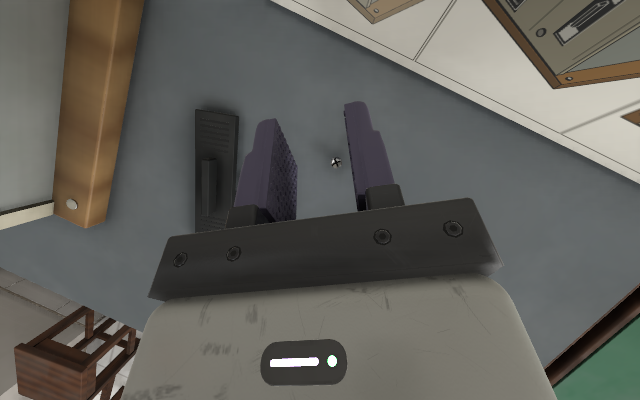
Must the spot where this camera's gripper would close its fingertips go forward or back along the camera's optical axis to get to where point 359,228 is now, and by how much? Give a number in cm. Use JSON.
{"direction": "back", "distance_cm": 6.2}

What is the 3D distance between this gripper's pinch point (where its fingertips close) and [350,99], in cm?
5.5

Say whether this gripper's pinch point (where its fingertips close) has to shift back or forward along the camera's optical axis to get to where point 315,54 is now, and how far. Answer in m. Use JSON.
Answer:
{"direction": "forward", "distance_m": 0.029}

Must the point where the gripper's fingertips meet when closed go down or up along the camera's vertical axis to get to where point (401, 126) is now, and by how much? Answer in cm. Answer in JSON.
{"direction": "up", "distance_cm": 1.9}

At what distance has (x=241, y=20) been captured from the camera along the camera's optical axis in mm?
156

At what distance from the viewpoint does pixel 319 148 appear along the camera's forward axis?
174mm

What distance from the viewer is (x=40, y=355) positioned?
0.903 m

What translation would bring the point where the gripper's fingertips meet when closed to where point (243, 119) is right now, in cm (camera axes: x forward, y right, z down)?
(4.7, -5.5, -2.7)

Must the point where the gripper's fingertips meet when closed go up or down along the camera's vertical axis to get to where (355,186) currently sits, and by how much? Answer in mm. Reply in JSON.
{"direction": "down", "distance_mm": 28}

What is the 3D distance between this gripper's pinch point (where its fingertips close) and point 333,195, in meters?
0.064

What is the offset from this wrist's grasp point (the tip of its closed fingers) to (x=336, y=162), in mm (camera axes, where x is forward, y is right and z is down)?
(41, 13, 6)

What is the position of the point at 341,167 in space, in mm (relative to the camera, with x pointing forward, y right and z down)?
(176, 16, -24)

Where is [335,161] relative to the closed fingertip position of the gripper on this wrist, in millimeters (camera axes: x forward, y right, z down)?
(41, 12, 5)

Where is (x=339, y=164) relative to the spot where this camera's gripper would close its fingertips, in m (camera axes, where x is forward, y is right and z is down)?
(0.038, 0.015, 0.008)

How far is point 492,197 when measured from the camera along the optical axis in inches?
6.72

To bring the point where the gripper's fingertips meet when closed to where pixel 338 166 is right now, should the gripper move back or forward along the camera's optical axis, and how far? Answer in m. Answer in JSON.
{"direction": "forward", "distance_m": 0.042}

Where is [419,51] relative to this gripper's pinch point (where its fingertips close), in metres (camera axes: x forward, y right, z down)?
(0.008, 0.059, -0.053)
